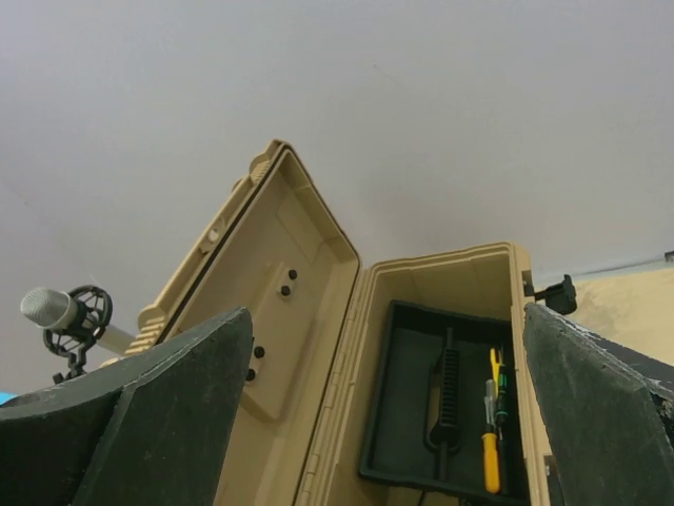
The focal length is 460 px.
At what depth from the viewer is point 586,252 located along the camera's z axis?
753mm

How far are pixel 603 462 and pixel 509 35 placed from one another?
1.966ft

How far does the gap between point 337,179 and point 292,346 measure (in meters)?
0.320

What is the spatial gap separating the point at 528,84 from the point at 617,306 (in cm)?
37.9

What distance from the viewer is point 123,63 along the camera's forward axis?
706 mm

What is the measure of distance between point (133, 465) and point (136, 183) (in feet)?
2.785

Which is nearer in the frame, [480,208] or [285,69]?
[285,69]

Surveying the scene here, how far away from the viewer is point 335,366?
0.573 metres

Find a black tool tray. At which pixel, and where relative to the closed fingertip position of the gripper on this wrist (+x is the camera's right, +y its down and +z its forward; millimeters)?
[450, 411], offset (134, 180, 436)

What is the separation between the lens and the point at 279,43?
25.02 inches

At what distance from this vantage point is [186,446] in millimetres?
104

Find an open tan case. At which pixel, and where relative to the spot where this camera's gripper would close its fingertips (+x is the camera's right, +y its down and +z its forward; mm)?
[281,274], offset (-80, -2, 416)

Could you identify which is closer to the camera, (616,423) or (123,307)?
(616,423)

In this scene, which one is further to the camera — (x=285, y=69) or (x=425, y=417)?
(x=285, y=69)

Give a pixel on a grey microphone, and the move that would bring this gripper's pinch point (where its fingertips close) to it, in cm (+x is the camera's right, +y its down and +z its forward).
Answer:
(44, 308), offset (-36.7, 3.9, 44.6)

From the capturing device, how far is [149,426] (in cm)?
8.8

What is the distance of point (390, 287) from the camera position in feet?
2.373

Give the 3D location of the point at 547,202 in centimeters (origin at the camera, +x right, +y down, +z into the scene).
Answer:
(34.1, -8.1, 70.8)

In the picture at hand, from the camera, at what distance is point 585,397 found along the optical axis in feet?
0.309

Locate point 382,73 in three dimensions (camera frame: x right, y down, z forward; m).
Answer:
(0.065, -0.248, 0.630)
